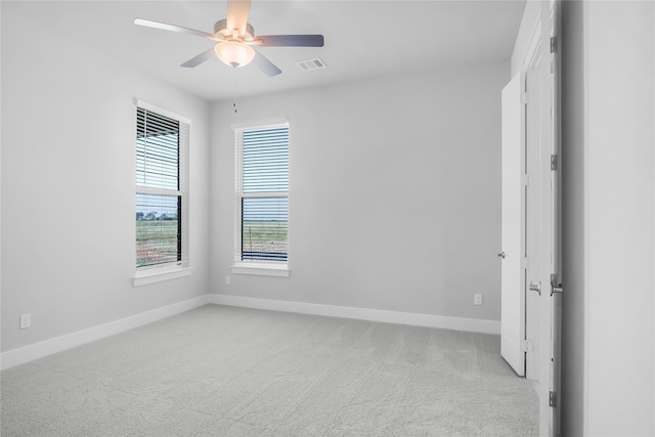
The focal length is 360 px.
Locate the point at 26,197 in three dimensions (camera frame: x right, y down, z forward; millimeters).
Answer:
(-2491, -178, 2969)

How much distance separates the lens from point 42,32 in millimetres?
3078

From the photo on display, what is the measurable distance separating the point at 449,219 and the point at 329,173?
152 cm

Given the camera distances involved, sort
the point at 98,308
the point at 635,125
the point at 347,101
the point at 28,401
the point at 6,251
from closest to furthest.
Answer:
the point at 635,125, the point at 28,401, the point at 6,251, the point at 98,308, the point at 347,101

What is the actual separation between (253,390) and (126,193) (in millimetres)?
2607

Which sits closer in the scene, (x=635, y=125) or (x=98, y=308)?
(x=635, y=125)

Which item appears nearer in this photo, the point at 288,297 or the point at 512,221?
the point at 512,221

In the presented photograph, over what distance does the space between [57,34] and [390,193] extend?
353cm

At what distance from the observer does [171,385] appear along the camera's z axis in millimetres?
2545

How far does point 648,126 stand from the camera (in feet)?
3.92

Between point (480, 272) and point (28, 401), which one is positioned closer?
point (28, 401)

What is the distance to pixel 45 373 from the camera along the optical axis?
9.00ft

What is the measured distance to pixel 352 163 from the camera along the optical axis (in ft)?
14.1

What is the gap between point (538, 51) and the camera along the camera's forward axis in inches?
94.3

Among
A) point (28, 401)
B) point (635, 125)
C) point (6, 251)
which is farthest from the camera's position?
point (6, 251)

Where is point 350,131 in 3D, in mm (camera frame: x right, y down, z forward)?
(276, -1044, 4312)

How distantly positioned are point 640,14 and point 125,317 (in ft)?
14.8

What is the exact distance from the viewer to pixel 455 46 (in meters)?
3.43

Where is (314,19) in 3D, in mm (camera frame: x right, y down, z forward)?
(-105, -1629, 2947)

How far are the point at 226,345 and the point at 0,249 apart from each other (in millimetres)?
1954

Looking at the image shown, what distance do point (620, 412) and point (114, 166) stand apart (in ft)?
14.0

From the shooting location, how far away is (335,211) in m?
4.39

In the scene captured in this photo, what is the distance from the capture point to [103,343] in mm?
3408
